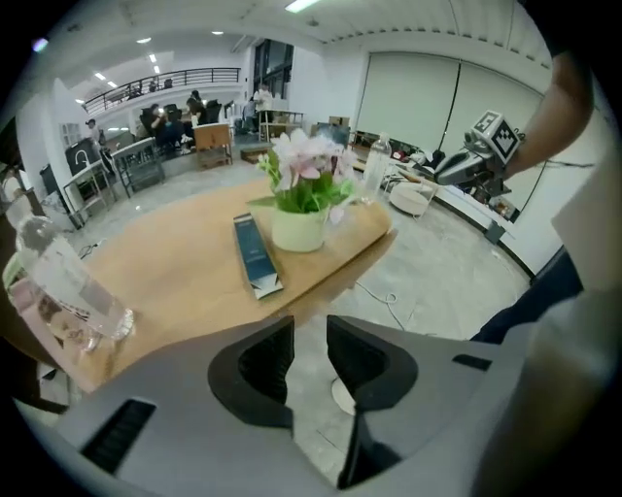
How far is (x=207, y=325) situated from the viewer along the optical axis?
0.159 meters

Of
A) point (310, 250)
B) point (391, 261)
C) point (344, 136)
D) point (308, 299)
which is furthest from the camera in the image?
point (344, 136)

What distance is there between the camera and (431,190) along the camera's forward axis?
1.537 m

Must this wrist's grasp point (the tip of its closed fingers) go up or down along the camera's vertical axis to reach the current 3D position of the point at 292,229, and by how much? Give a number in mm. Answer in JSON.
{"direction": "up", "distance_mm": 80}

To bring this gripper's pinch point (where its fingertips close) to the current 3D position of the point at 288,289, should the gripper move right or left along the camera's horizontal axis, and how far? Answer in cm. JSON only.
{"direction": "left", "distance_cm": 4.0}

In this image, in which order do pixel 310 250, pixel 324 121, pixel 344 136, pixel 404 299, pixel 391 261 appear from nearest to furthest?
pixel 310 250 → pixel 404 299 → pixel 391 261 → pixel 344 136 → pixel 324 121

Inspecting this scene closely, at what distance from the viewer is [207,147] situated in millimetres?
1863

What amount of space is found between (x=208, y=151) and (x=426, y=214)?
3623 mm

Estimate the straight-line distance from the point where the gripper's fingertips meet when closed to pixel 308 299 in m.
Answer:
0.120

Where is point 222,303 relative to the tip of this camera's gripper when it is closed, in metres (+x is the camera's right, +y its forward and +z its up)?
(-0.133, 0.075, -0.029)

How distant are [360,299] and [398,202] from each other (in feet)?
4.188

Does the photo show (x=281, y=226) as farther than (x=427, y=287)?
No

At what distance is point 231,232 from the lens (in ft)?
0.953

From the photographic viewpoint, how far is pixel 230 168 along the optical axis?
2.138 metres

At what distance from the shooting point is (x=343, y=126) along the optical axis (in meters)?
2.412

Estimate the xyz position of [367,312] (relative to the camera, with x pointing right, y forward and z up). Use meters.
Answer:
(0.289, 0.656, -0.325)

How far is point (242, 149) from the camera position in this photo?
2.534 meters

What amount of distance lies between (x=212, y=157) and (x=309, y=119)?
2.668m

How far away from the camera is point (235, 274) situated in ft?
0.728

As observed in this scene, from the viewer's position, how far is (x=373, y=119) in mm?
2290

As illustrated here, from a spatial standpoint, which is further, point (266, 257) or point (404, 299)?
point (404, 299)

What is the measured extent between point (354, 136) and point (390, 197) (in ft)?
6.941

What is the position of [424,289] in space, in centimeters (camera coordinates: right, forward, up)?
(72.5, 76.4, -27.5)

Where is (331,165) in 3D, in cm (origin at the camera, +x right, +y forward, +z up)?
(3.0, 17.8, 10.8)

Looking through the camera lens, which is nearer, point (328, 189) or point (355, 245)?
point (328, 189)

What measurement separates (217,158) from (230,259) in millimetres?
3056

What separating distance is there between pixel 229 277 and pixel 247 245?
0.065m
